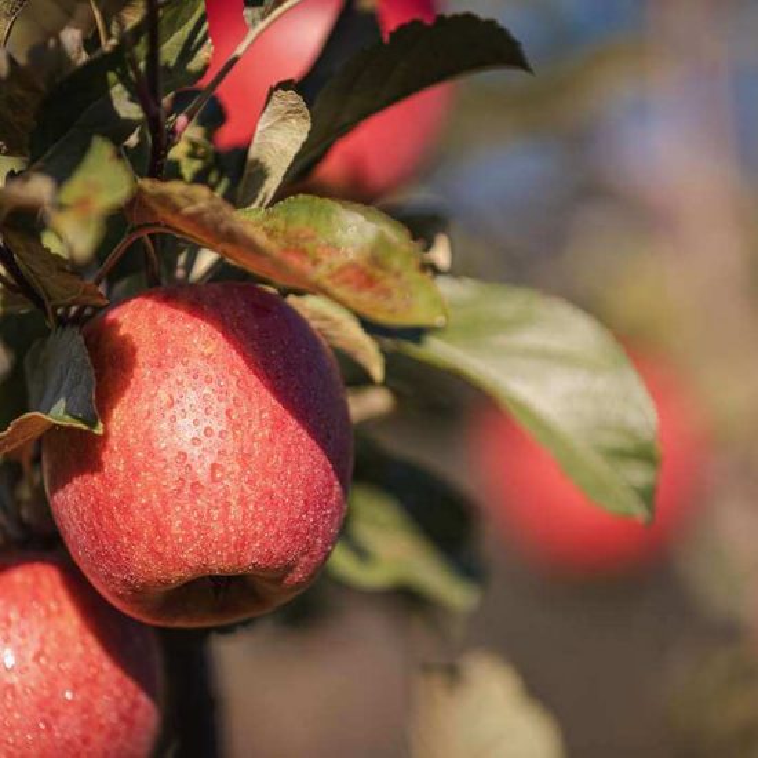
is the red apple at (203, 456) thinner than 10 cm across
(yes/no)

Yes.

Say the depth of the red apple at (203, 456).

47.9 cm.

